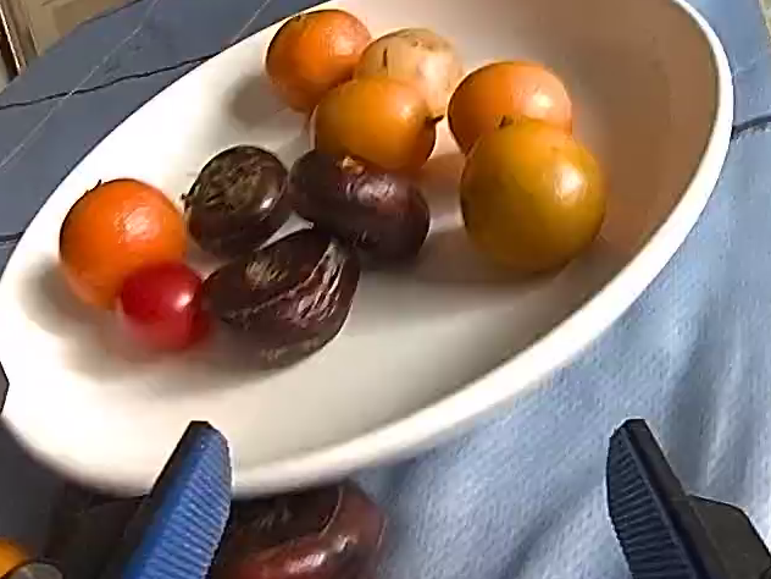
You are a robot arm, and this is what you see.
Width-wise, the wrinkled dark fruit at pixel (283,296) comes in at 4.0 centimeters.
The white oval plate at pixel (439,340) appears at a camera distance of 19.3 centimeters.
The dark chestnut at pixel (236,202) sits 24.2 centimeters from the camera.
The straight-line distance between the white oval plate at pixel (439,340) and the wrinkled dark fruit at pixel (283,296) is 4.2 centimeters.
